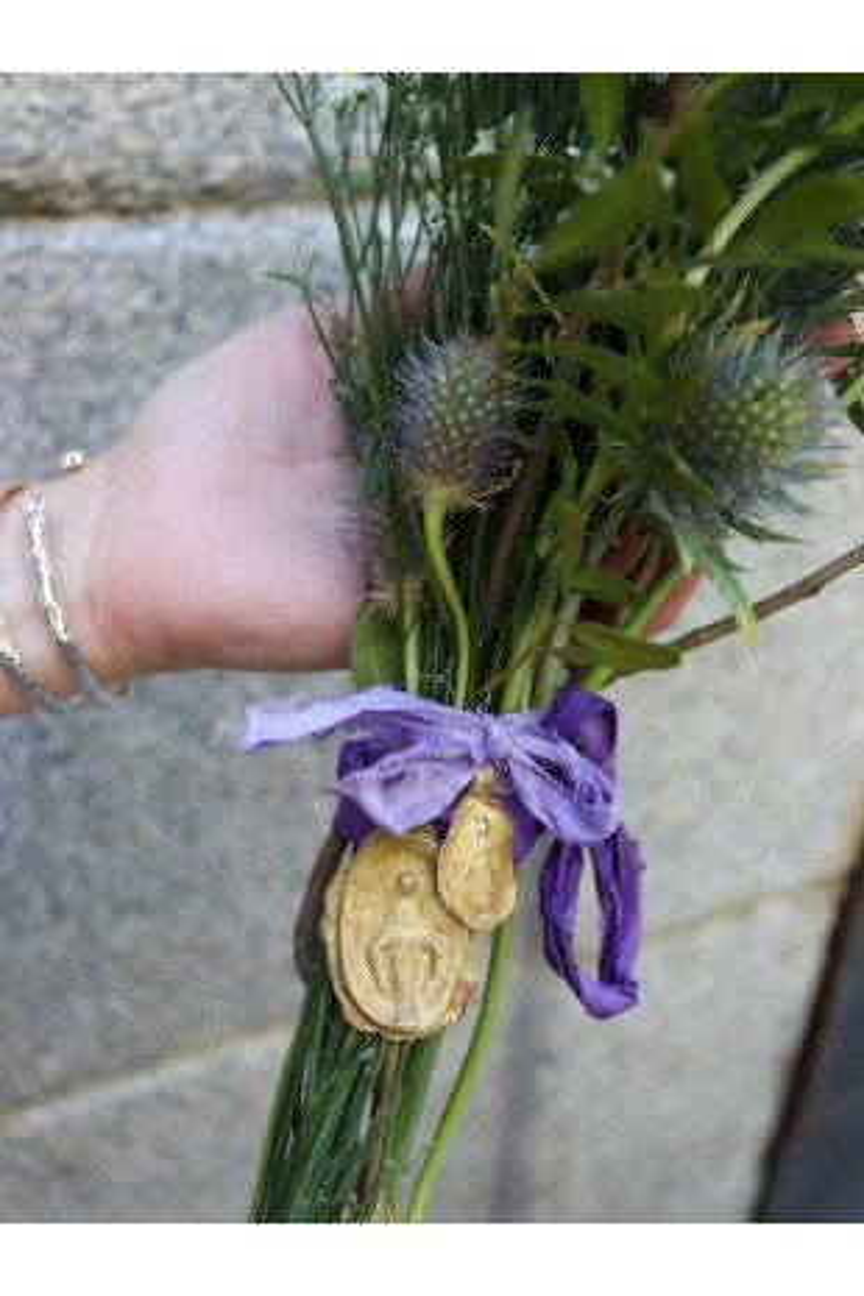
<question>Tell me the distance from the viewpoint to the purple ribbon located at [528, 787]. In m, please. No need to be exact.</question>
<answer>0.44 metres</answer>
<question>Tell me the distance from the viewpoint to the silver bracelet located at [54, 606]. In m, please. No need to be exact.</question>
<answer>0.54 metres</answer>
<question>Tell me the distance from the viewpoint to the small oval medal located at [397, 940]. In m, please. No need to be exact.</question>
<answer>0.44 metres</answer>
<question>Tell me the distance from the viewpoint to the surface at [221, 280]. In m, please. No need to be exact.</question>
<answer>0.65 metres</answer>
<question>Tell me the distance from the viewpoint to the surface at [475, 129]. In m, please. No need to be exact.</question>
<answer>0.45 metres</answer>
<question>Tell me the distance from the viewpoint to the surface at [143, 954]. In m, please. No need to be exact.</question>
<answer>0.75 metres</answer>
